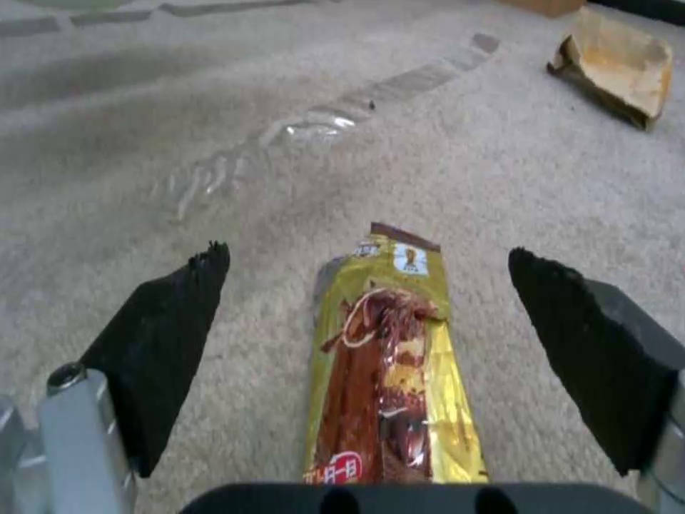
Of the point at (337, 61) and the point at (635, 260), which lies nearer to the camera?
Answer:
The point at (635, 260).
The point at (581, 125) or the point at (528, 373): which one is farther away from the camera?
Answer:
The point at (581, 125).
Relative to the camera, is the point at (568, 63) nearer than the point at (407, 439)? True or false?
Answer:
False.
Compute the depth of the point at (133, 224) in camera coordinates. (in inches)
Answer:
9.0 inches.
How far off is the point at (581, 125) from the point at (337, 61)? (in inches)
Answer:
12.4 inches.
